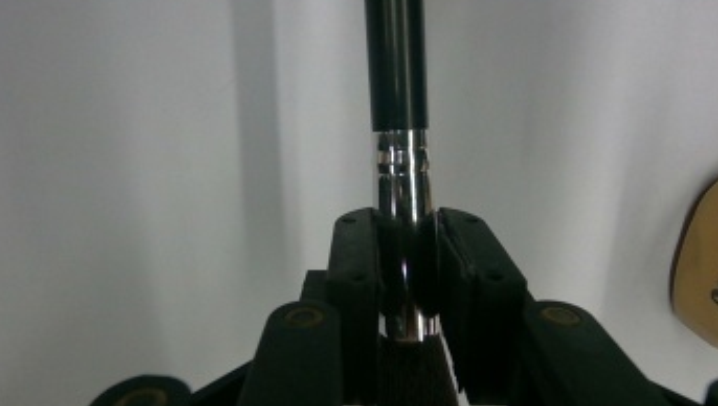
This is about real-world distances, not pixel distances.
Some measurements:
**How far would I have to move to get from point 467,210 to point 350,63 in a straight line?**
7.1 cm

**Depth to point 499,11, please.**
16.2 cm

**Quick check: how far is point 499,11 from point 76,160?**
15.3 cm

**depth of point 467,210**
17.9 cm

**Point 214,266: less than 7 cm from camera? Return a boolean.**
false

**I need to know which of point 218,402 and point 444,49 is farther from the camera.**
point 444,49

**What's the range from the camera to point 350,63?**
15.8 cm

